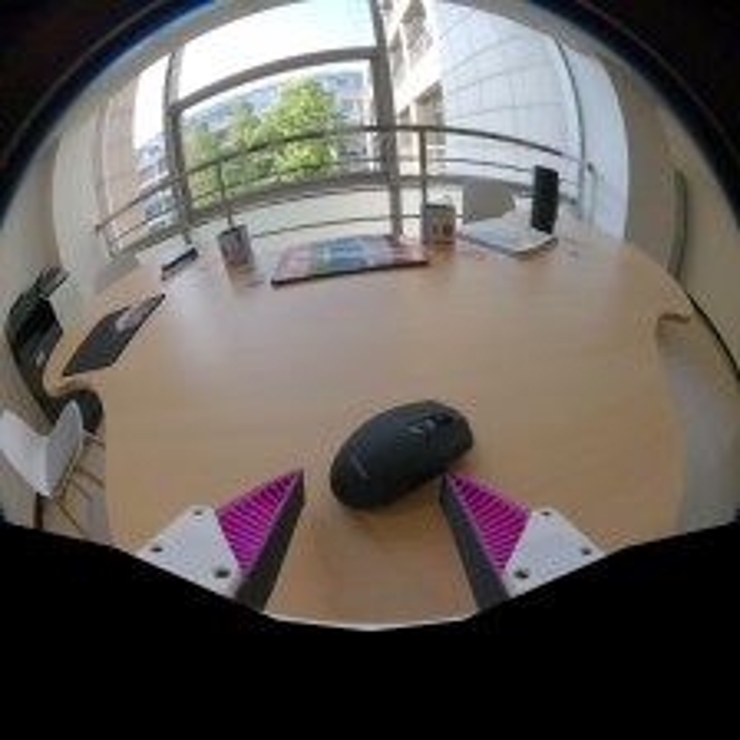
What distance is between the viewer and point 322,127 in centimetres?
129.8

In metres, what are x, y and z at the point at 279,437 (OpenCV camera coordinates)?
(-0.079, 0.060, 0.238)

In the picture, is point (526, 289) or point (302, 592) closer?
point (302, 592)

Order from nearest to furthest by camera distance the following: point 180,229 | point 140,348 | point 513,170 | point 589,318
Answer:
point 589,318
point 140,348
point 513,170
point 180,229

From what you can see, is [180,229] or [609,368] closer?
[609,368]

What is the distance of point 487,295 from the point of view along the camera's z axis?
388mm

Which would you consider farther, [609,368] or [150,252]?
[150,252]

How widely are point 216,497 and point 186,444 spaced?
0.244 feet

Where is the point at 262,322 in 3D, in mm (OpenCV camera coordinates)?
(-150, -65, 380)

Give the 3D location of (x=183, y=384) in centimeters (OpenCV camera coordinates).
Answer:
(-22.7, 1.9, 29.8)

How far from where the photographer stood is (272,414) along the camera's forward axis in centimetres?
25.8

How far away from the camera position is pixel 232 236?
520 mm

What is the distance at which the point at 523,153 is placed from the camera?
1366mm

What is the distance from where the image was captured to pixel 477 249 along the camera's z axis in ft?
1.736

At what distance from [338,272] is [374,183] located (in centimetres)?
155.5

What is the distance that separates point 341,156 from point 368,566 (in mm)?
1980

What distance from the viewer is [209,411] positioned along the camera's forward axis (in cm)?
26.5

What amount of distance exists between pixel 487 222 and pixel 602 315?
45.5 centimetres

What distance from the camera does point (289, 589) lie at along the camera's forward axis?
14.3 centimetres

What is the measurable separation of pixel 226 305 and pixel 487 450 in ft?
1.430

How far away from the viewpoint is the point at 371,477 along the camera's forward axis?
16.8 cm

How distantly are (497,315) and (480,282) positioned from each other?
9.6 centimetres

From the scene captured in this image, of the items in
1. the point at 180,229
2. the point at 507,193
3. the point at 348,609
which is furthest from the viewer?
the point at 180,229
